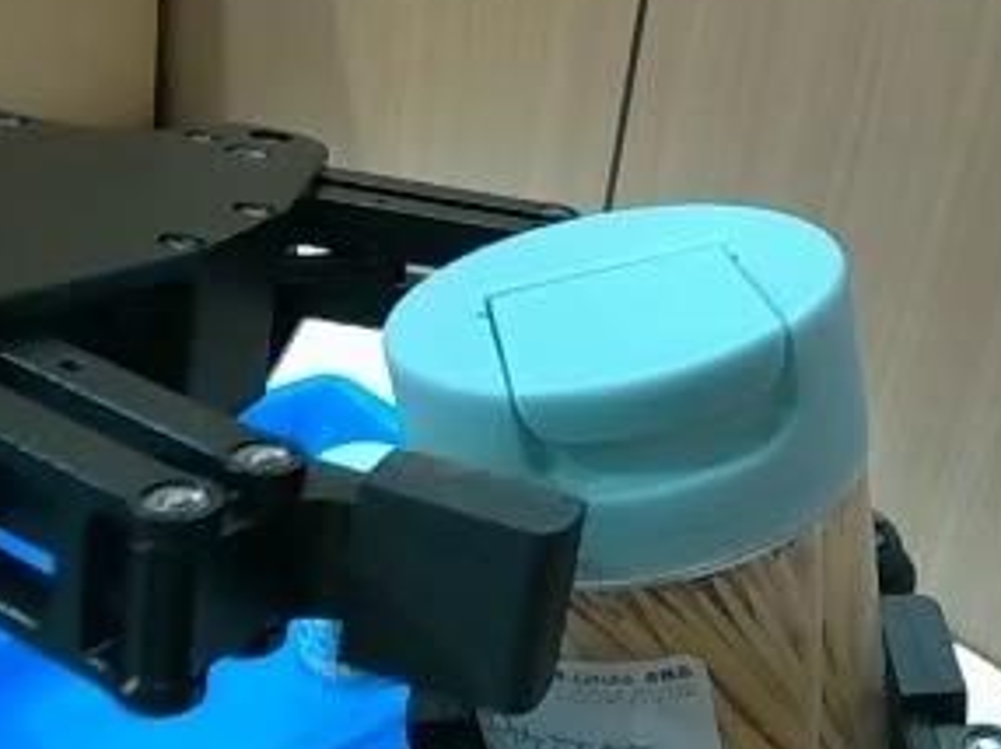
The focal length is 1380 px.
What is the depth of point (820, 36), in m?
0.608
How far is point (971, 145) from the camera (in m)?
0.570
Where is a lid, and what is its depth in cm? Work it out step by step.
Location: (652, 365)
Opposite edges: (408, 428), (858, 363)
Span in pixels = √((858 - 408)² + (428 - 363)²) = 455 px
Real span ≈ 4.2 cm
Depth = focal length · real span / span in pixels = 1380 · 4.2 / 455 = 12.7 cm
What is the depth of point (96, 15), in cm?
89.8
